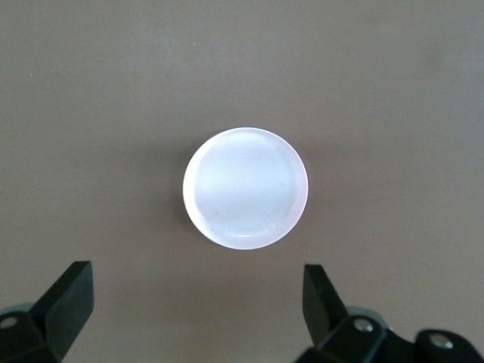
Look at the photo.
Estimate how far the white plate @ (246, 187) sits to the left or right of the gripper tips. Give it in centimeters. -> 4.7 right
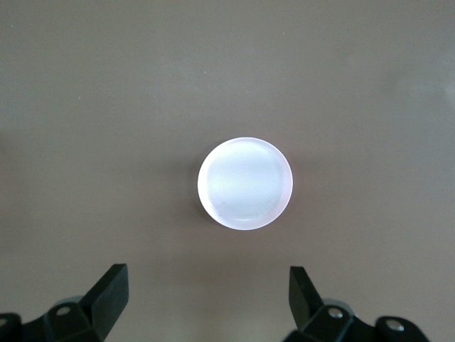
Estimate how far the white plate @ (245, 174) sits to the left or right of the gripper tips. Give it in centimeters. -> 4.7 right
